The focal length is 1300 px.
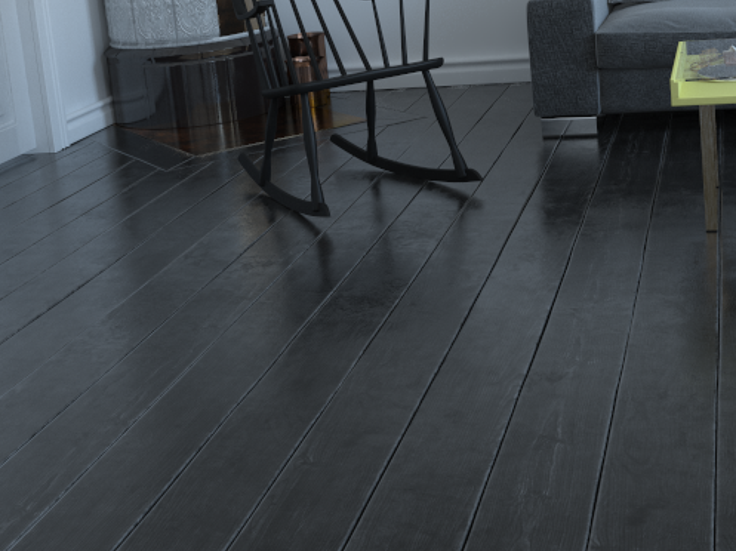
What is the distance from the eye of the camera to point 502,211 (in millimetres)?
3651

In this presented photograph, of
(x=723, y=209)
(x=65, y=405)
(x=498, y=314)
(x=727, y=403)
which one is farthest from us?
(x=723, y=209)

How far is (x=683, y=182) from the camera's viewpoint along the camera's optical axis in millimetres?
3757

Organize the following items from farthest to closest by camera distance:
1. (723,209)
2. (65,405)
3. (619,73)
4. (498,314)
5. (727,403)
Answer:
(619,73), (723,209), (498,314), (65,405), (727,403)

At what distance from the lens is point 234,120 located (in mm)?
5348

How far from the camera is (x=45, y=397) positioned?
2640 mm

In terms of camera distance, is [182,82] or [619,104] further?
[182,82]

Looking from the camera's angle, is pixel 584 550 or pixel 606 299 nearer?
pixel 584 550

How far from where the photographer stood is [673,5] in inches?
178

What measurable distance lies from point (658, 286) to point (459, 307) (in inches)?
17.3

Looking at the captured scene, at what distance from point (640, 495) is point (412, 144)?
8.76 ft

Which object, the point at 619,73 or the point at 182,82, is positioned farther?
the point at 182,82

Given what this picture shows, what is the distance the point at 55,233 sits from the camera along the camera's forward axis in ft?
12.7

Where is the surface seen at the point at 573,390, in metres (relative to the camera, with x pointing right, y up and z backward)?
(0.37, -0.20, -2.45)

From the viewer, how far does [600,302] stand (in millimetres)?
2874

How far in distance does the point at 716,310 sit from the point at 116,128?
330cm

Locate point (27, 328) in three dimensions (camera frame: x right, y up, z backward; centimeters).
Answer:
(-80, -12, -307)

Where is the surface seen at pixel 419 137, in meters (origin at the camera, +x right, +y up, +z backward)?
(0.19, 0.50, -4.70)

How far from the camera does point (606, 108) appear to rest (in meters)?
4.38

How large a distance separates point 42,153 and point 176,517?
325cm

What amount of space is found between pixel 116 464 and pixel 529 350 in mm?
851

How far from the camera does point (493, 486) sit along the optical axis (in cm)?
212

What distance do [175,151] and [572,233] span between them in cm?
196
